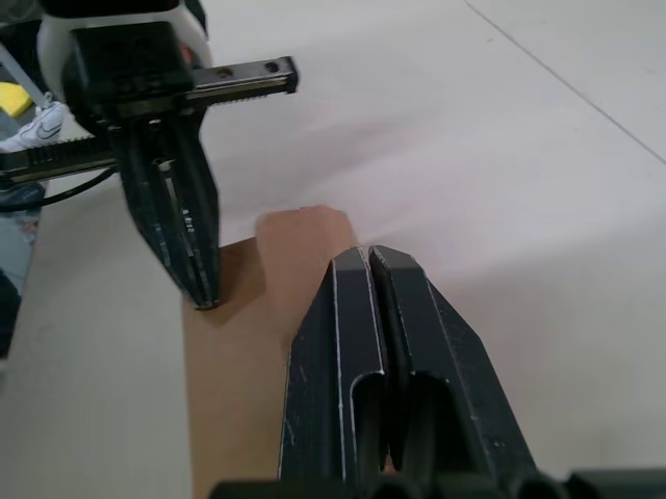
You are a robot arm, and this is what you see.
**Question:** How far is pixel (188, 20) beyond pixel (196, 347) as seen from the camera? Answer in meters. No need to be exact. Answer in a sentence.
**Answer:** With pixel (196, 347) set to zero depth, pixel (188, 20) sits at 0.03 meters.

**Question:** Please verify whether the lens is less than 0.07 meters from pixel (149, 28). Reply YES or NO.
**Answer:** NO.

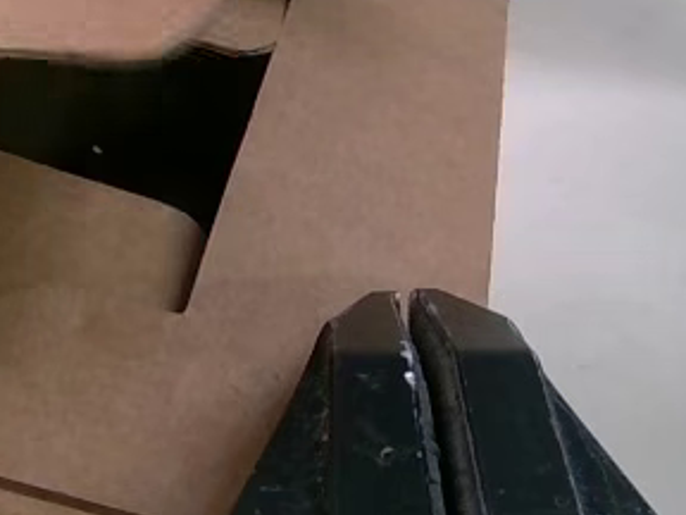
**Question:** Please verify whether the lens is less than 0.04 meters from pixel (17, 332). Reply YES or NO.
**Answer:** NO.

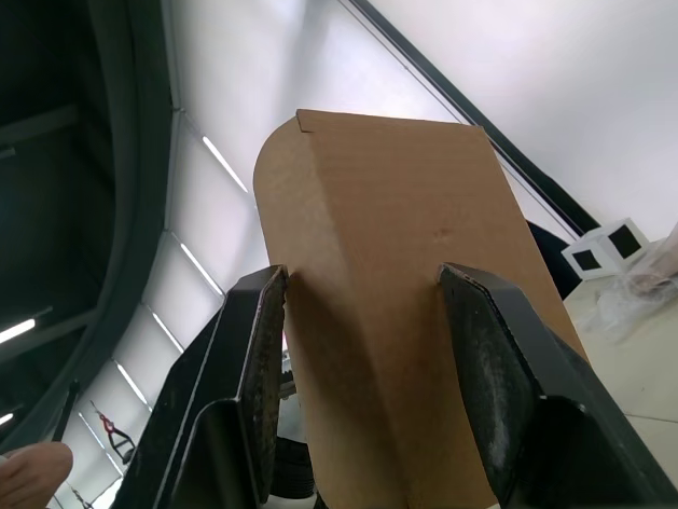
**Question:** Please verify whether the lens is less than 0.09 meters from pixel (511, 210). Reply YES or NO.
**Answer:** NO.

